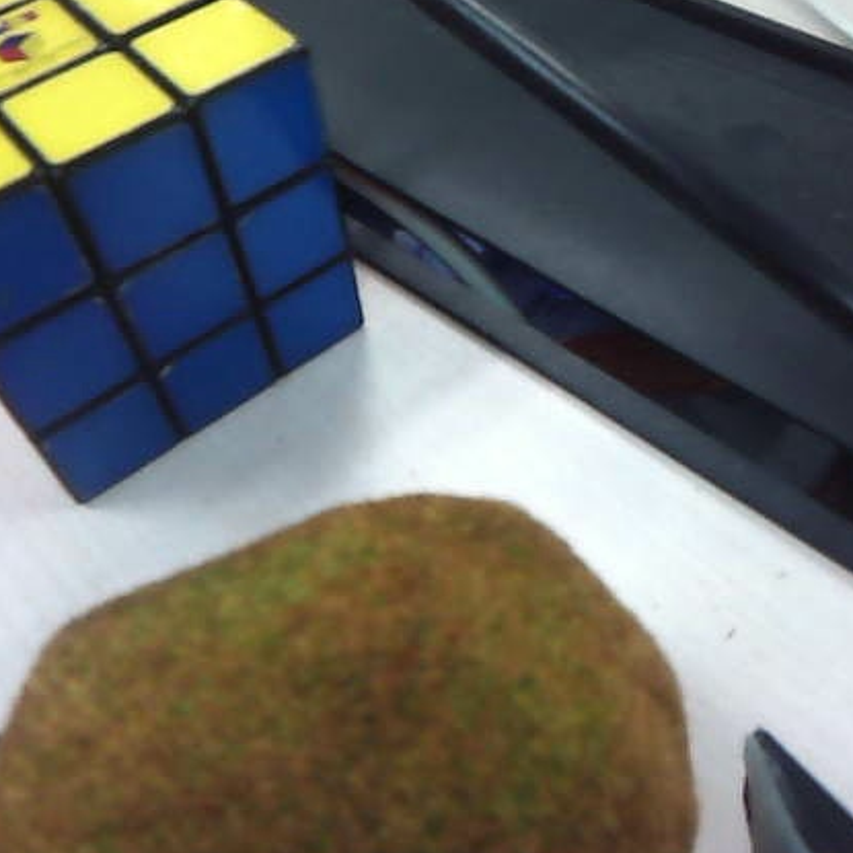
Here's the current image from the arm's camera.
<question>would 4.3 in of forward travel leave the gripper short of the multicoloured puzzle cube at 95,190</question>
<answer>Nope.</answer>
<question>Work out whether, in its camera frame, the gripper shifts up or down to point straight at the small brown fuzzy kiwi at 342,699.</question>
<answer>The gripper should go up.</answer>
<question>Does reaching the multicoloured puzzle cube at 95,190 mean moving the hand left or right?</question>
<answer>Hmm, left.</answer>
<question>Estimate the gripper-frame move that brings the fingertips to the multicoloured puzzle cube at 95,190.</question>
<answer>The gripper should go 1.5 in left, 1.6 in up and 1.9 in forward.</answer>
